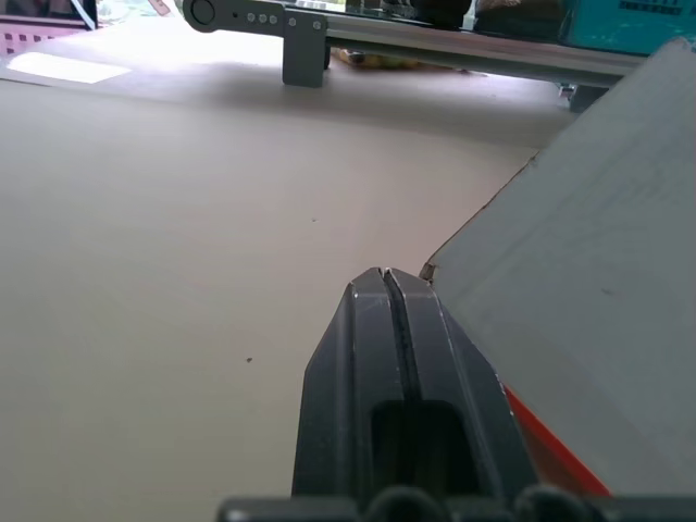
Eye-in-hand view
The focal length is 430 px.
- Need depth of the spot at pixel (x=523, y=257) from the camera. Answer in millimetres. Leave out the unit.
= 128
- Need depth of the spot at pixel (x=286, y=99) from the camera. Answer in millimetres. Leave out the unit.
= 375
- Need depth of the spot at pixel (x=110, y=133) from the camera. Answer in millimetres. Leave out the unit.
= 268
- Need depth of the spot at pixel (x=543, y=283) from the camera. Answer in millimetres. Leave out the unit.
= 122
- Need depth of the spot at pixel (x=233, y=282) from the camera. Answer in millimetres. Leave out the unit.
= 157
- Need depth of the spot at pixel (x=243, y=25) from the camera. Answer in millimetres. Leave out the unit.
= 396
